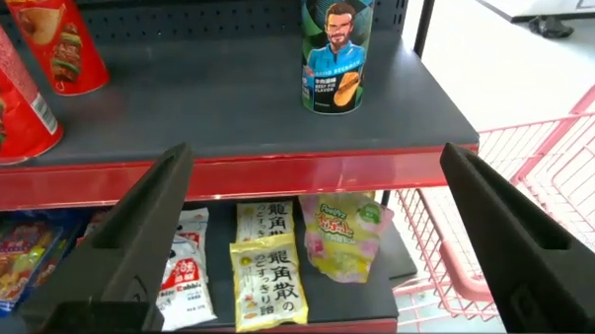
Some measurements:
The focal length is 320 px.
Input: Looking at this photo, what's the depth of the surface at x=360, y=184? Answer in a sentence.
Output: Relative to the camera, the surface at x=360, y=184 sits at a depth of 13.0 in.
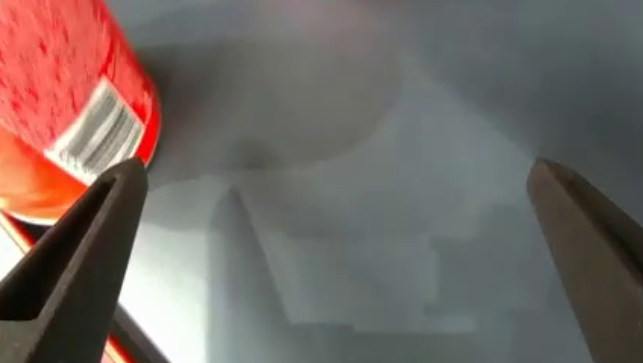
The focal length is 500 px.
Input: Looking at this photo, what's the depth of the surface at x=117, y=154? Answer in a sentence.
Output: Relative to the camera, the surface at x=117, y=154 sits at a depth of 5.6 in.
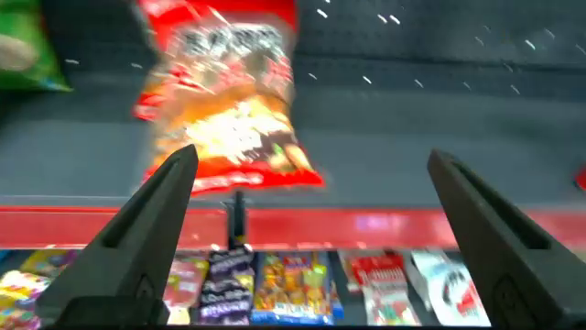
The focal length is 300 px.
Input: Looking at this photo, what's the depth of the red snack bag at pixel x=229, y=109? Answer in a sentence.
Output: Relative to the camera, the red snack bag at pixel x=229, y=109 sits at a depth of 11.7 in.
